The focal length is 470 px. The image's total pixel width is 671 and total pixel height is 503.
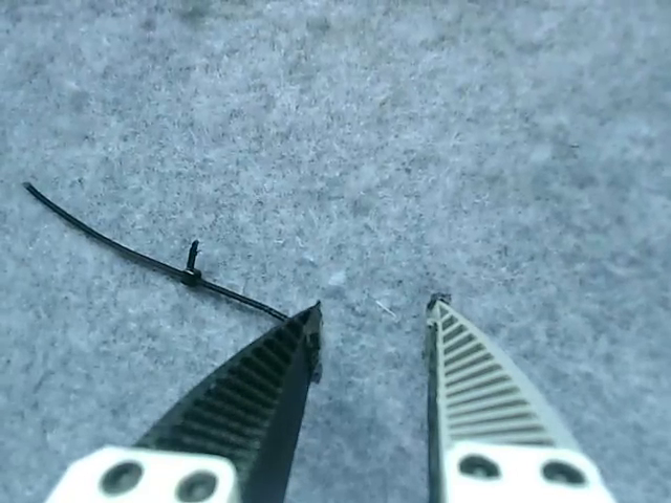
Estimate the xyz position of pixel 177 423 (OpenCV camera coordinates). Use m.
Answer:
(-0.029, 0.032, 0.089)

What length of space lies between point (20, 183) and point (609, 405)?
7.78 inches

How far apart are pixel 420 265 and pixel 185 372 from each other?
0.080 meters

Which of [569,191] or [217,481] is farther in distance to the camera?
[569,191]

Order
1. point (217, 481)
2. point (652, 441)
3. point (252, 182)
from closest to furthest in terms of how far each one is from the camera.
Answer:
point (217, 481)
point (652, 441)
point (252, 182)

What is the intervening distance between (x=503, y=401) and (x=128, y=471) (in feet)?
0.222

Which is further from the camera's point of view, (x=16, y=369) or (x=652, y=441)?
(x=16, y=369)

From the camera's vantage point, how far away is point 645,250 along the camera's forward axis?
117 millimetres

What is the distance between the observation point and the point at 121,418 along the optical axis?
0.152m

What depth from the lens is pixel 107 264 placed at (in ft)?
0.518

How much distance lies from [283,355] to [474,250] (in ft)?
0.189

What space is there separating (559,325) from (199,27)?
0.464 feet

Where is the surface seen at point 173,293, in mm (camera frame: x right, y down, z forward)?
(-51, 13, 151)

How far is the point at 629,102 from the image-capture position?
12.0 centimetres

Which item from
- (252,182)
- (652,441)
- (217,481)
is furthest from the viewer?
(252,182)

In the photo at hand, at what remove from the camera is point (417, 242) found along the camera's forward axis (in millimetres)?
132

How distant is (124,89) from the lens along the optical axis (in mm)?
162

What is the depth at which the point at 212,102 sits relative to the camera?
153mm

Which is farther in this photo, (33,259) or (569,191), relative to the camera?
(33,259)

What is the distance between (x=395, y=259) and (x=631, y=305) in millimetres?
59

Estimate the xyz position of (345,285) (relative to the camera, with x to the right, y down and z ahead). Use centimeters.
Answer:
(0.3, 0.9, 13.6)

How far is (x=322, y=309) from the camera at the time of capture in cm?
13.7

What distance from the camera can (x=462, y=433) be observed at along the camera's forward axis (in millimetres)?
85
